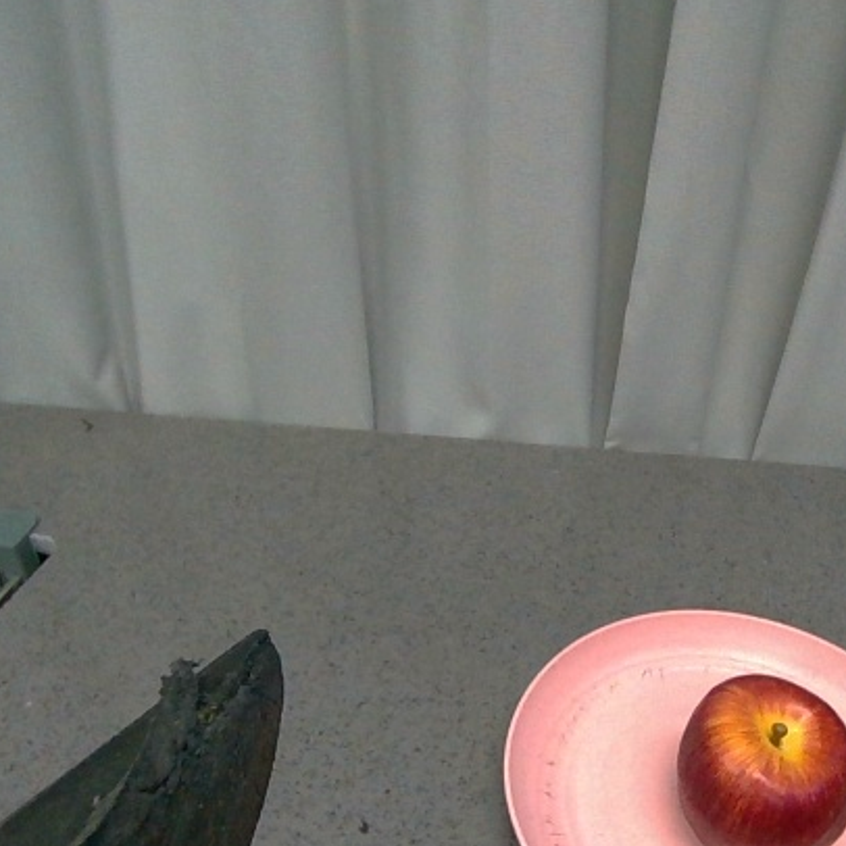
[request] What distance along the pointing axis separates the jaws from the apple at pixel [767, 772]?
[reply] Estimated 16.4 centimeters.
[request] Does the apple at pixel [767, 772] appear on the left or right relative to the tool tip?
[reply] right
